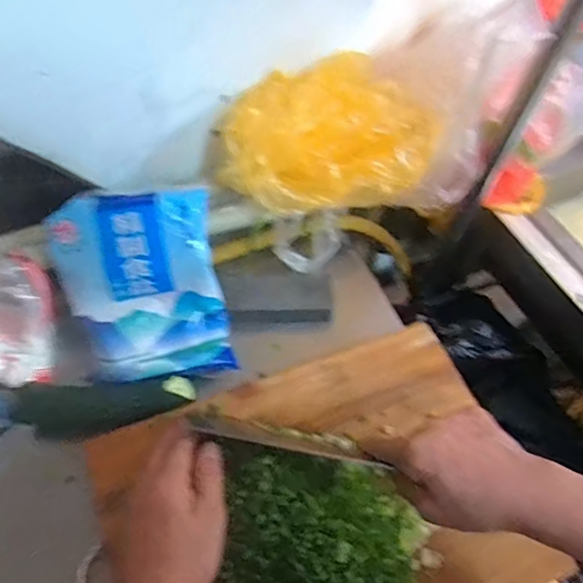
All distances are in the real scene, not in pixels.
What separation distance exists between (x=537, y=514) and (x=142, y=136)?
45.9 cm

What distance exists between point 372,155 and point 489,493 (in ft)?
1.025

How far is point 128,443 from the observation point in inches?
19.27

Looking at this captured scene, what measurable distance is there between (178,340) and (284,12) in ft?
1.069

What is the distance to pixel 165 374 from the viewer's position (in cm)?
53.0

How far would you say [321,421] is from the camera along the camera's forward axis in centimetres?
51.7

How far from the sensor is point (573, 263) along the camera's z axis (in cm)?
62.0

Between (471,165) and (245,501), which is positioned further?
(471,165)

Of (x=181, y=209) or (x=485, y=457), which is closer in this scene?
(x=485, y=457)

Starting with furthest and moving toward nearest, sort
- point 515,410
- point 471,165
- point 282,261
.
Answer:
point 515,410, point 282,261, point 471,165

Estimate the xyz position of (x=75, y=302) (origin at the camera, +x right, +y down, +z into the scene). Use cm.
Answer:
(-20.3, 1.0, 51.2)

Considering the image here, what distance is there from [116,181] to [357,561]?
412mm

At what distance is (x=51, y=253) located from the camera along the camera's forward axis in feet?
1.639

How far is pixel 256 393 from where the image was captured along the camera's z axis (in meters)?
0.524

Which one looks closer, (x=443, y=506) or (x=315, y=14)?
(x=443, y=506)

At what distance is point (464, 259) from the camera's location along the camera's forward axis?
2.760 ft

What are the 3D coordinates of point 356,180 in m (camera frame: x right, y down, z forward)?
(0.059, -0.102, 0.498)

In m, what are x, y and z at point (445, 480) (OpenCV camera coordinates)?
(0.106, 0.130, 0.374)

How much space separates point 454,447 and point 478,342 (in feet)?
1.275

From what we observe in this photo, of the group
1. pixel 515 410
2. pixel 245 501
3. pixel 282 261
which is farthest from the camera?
pixel 515 410

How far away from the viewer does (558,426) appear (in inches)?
26.52

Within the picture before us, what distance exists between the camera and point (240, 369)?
56.1 centimetres

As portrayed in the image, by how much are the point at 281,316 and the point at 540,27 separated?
353 millimetres
